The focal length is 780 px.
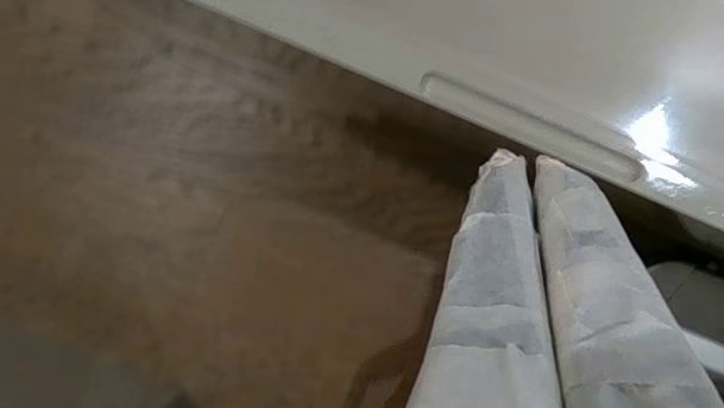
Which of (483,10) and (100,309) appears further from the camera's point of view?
(100,309)

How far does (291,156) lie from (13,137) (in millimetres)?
338

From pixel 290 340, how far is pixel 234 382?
8.7 cm

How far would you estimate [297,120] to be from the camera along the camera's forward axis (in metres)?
0.987

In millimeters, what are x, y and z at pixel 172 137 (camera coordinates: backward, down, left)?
(-994, -82, 230)

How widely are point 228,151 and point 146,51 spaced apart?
157 mm

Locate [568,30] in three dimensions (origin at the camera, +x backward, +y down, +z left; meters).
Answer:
(-0.575, -0.132, -0.158)

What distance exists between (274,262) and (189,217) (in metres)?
0.118

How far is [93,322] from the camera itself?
1.001 metres

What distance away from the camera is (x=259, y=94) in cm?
98.9

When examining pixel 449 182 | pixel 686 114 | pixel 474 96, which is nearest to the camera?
pixel 474 96

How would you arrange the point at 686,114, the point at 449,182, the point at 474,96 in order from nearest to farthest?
the point at 474,96 → the point at 686,114 → the point at 449,182

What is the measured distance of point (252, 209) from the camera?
0.990m

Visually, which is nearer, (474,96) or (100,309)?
(474,96)

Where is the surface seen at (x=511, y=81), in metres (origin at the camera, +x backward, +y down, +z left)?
(-0.577, -0.093, -0.114)

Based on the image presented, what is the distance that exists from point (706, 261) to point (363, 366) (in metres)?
0.449

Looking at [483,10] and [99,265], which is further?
[99,265]

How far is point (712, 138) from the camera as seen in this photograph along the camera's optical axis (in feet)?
1.875

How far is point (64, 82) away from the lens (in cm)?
100.1

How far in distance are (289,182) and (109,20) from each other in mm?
294

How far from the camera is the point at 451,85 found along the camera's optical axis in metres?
0.381

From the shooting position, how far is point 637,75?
0.574 metres

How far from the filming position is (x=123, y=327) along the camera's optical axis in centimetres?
99.9
